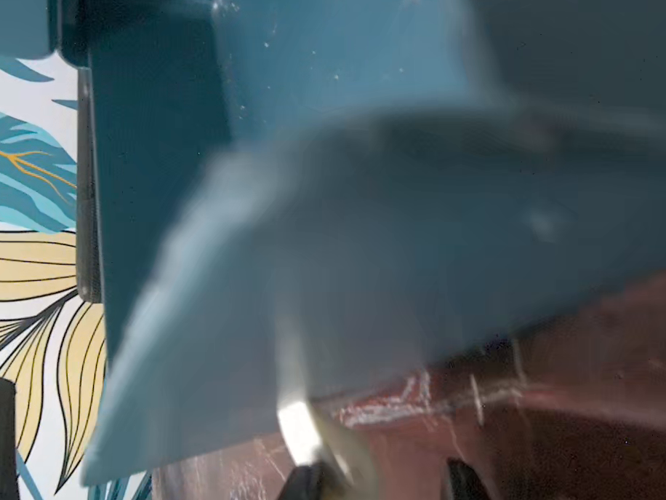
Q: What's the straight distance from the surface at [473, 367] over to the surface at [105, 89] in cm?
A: 18.5 centimeters
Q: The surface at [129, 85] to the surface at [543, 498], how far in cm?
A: 20.9 centimeters
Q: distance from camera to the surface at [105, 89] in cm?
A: 21.1 centimeters
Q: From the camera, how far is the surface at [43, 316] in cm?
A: 54.9 centimeters
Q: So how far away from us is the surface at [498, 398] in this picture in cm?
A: 10.0 centimeters
